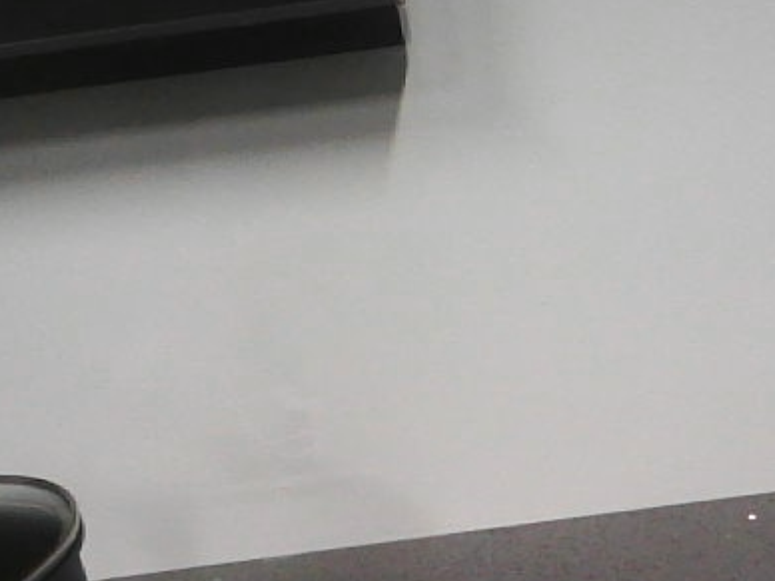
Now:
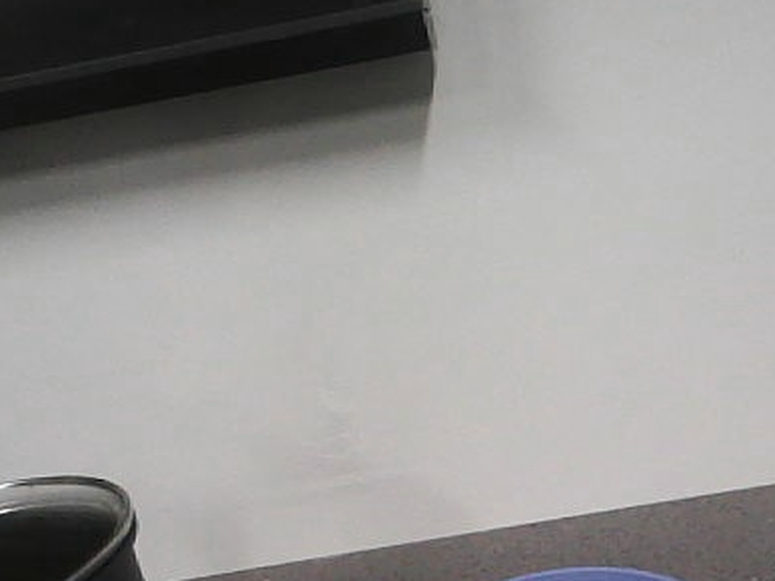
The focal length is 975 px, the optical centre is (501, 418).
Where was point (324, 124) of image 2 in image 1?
[293, 116]
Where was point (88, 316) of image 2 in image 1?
[39, 302]
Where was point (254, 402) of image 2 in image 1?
[210, 397]
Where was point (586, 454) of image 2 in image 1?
[547, 460]
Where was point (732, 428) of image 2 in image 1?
[693, 440]
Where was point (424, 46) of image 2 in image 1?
[396, 41]
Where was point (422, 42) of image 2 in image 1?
[394, 36]
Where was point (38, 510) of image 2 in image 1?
out of view
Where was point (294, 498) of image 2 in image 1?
[249, 495]
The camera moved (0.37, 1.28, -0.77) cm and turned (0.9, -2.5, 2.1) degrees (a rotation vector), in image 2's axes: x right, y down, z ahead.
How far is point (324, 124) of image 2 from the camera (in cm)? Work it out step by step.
In image 1: (293, 116)
Lens distortion: small
Without the rotation = (293, 116) rotated by (-0.9, 2.5, -2.1) degrees = (327, 142)
Shift in y = 142 - 124 = 18 px
Pixels from centre = 142 - 418 = -276 px
Depth = (focal length * move down - pixels from centre * move ahead) / shift = (975 * 1.28 - (-276) * (-0.77)) / 18 = (1248 - 212.52) / 18 = 1035.48 / 18 = 57.5 cm
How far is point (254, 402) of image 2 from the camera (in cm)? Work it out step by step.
In image 1: (210, 397)
Lens distortion: small
Without the rotation = (210, 397) rotated by (-0.9, 2.5, -2.1) degrees = (256, 422)
Shift in y = 422 - 402 = 20 px
Pixels from centre = 422 - 418 = 4 px
Depth = (focal length * move down - pixels from centre * move ahead) / shift = (975 * 1.28 - 4 * (-0.77)) / 20 = (1248 - (-3.08)) / 20 = 1251.08 / 20 = 62.6 cm
